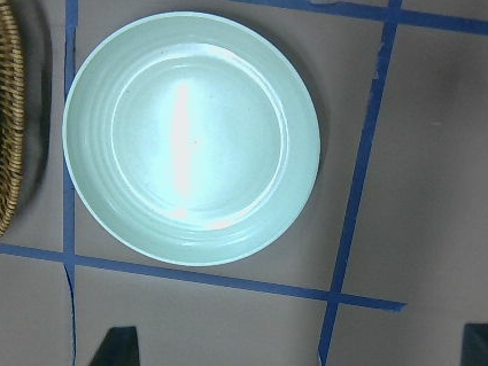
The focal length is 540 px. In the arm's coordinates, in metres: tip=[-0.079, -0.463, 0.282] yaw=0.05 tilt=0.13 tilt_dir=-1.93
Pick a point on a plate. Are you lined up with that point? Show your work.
Plate: at (191, 139)
Going straight down, the gripper lands at: (300, 146)
Offset right in the image ~ -0.086 m
Offset up in the image ~ 0.004 m
Image right, in the arm's axes = (cos(yaw), sin(yaw)) = (cos(0.05), sin(0.05)) = (0.999, 0.050)
Image up, in the arm's axes = (-sin(yaw), cos(yaw)) = (-0.050, 0.999)
Move = offset right * image right + offset up * image up = -0.086 * (0.999, 0.050) + 0.004 * (-0.050, 0.999) = (-0.086, 0.000) m
New position = tip + move = (-0.079, -0.463) + (-0.086, 0.000) = (-0.165, -0.463) m
Length of the move = sqrt((-0.086)**2 + 0.000**2) = 0.086 m
Lined up (within 0.02 m)? 0.086 >= 0.02, so no
